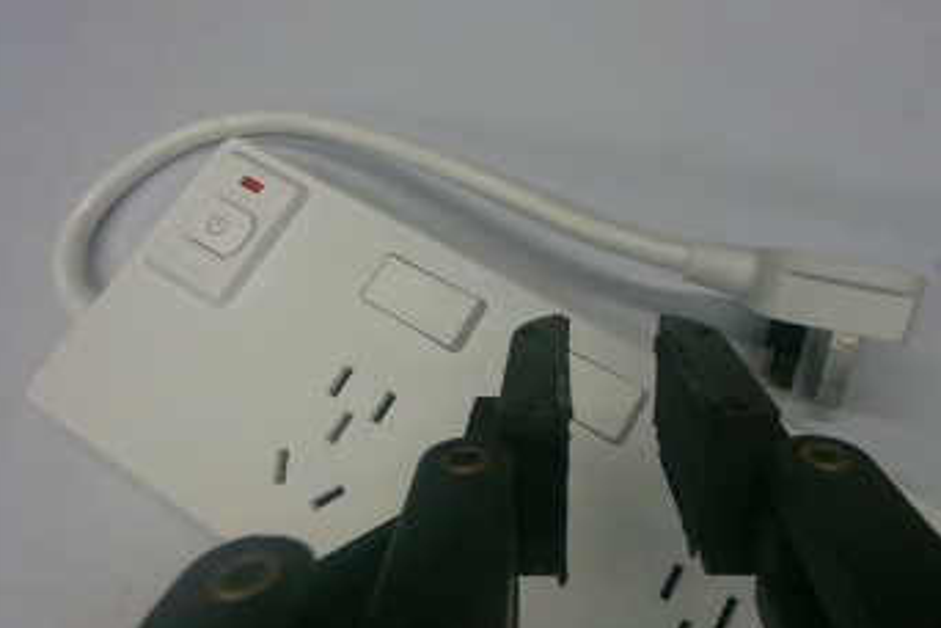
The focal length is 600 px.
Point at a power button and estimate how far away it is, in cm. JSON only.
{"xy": [218, 227], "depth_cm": 15.5}
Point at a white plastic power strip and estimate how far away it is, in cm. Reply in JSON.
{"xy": [279, 356], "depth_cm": 14.6}
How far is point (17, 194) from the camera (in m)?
0.19
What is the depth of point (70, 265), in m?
0.17
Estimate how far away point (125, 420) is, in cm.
14.4
